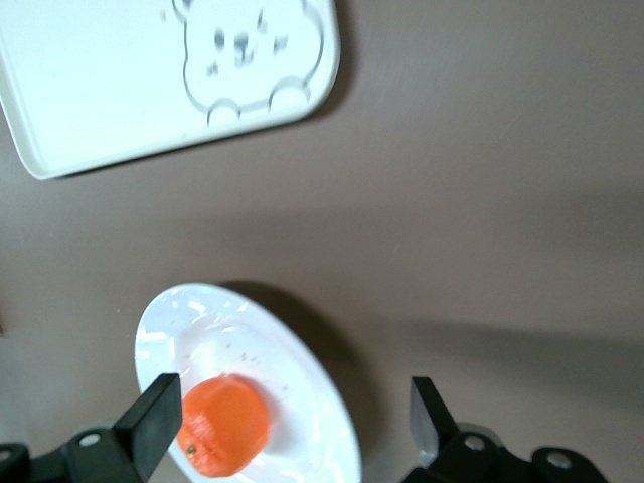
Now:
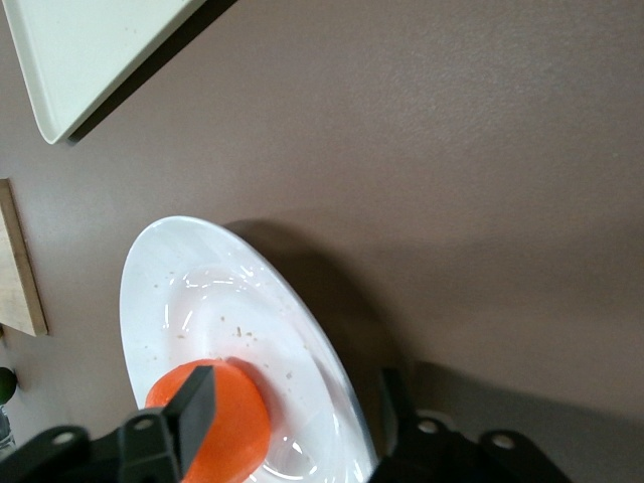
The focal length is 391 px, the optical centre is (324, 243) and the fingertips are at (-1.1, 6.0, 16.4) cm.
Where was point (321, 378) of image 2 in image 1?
[311, 388]
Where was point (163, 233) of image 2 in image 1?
[176, 295]
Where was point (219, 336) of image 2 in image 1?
[224, 358]
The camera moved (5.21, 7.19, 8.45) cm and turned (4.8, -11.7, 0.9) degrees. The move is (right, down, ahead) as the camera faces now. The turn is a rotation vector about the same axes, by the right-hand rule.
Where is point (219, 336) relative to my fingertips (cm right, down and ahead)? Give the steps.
In image 1: (224, 358)
Lens distortion: small
Without the rotation = (224, 358) rotated by (-4.8, 11.7, -0.9) degrees = (306, 391)
Parallax in x = 306 - 219 = 87 px
Pixels from centre = 306 - 324 = -18 px
Depth = (focal length * move right - pixels from centre * move ahead) / parallax = (391 * 5.21 - (-18) * 8.45) / 87 = (2037.11 - (-152.1)) / 87 = 2189.21 / 87 = 25.2 cm
Right of the camera = (x - centre x) * depth / focal length = (219 - 324) * 25.2 / 391 = -6.8 cm
Down from the camera = (y - centre y) * depth / focal length = (336 - 243) * 25.2 / 391 = 6.0 cm
Offset = (right, down, depth) - fingertips = (-6.8, 6.0, 25.2) - (-1.1, 6.0, 16.4) = (-5.7, 0.0, 8.8) cm
Would closing now pinch that exact spot? no
